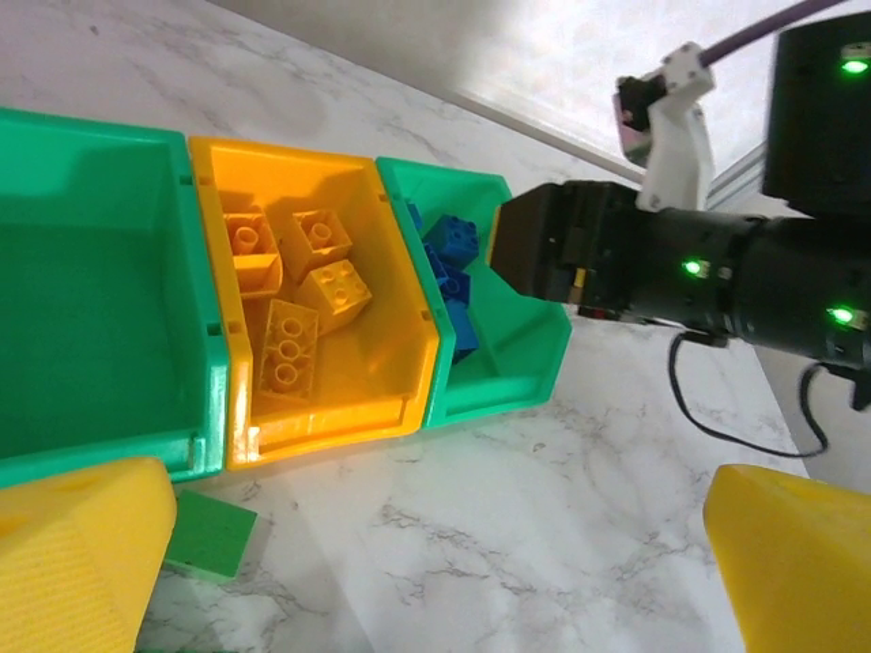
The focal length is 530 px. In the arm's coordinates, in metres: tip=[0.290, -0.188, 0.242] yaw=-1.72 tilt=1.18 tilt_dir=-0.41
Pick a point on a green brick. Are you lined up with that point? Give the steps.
Green brick: pixel (211, 532)
Where the gripper would land, going straight down: (194, 603)
Gap right in the image ≈ -0.005 m (measured in the arm's xy plane; from this camera angle, the point appears right of the landing spot)
Gap up in the image ≈ 0.028 m
Image right, in the arm's axes = (cos(yaw), sin(yaw)) = (cos(-1.72), sin(-1.72)) = (-0.149, -0.989)
Image up, in the arm's axes = (-sin(yaw), cos(yaw)) = (0.989, -0.149)
Move = gap right * image right + gap up * image up = -0.005 * (-0.149, -0.989) + 0.028 * (0.989, -0.149) = (0.028, 0.001) m
Target = tip + move = (0.290, -0.188) + (0.028, 0.001) = (0.318, -0.187) m
Distance to move = sqrt(0.028^2 + 0.001^2) = 0.028 m
Lined up (within 0.02 m)? 0.028 >= 0.02, so no
